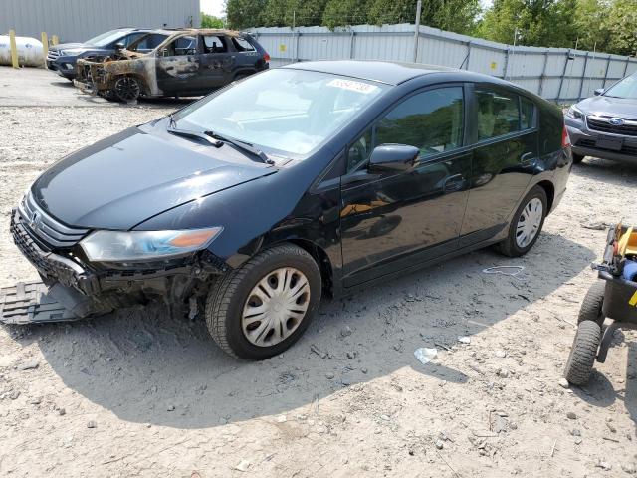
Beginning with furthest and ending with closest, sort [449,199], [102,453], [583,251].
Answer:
[583,251], [449,199], [102,453]

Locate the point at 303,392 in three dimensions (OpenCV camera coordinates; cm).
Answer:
(-9, 85, 305)

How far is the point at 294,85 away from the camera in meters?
4.07

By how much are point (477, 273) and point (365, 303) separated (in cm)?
127

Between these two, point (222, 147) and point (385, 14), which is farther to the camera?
point (385, 14)

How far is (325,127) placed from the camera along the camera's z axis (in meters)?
3.50

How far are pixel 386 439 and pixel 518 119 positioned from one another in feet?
10.4

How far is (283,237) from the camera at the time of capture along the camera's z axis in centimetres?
308

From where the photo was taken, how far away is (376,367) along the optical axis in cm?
333

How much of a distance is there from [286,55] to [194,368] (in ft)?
67.4

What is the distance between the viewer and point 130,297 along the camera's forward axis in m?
2.93

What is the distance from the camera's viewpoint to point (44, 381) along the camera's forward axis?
9.70 ft

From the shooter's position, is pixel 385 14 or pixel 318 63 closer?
pixel 318 63

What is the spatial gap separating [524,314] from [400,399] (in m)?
1.58

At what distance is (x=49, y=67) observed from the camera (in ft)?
48.6

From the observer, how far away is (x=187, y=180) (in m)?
3.08

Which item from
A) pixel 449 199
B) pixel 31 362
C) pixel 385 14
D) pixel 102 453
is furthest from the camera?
pixel 385 14

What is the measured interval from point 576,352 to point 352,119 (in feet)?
6.33

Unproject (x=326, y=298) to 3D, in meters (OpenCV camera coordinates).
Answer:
(0.06, 0.39, 3.60)

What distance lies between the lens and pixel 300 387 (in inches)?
122

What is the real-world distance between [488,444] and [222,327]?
151 cm

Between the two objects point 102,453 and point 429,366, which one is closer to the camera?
point 102,453

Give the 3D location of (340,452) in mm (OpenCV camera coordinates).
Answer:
(108, 1030, 2656)
